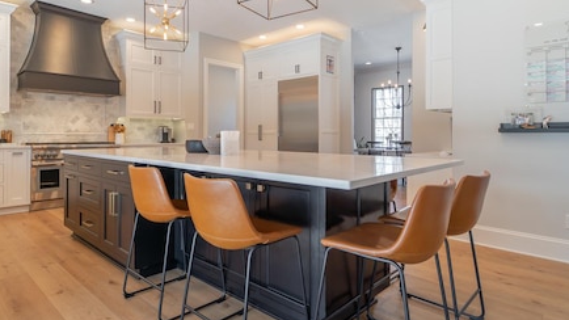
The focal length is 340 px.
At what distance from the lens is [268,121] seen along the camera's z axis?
607 cm

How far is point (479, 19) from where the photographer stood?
318 centimetres

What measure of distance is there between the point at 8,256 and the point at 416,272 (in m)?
3.16

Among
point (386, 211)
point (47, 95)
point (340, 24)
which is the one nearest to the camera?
point (386, 211)

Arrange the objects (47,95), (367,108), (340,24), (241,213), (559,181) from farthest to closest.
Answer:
(367,108) → (340,24) → (47,95) → (559,181) → (241,213)

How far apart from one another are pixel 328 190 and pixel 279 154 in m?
0.95

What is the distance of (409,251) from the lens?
1.31 metres

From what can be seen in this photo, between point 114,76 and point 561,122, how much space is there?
17.2 feet

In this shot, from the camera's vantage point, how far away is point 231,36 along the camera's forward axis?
5.85 metres

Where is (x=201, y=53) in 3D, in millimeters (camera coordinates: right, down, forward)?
(-1471, -1873, 5609)

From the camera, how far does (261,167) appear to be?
159 centimetres

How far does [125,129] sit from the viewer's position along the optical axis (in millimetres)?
5293

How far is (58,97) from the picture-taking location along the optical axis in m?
4.61

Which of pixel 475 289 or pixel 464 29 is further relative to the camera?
pixel 464 29

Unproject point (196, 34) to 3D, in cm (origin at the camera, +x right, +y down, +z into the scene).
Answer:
(-155, -218, 553)

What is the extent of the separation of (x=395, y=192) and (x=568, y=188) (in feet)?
9.47

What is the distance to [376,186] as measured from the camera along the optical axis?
2122mm

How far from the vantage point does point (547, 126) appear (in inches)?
113

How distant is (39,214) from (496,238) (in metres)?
4.89

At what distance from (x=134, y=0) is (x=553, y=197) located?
194 inches

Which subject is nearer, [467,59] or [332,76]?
[467,59]

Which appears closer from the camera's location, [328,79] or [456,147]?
[456,147]

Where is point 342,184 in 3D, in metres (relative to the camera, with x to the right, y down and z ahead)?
(0.19, 0.08, 1.18)
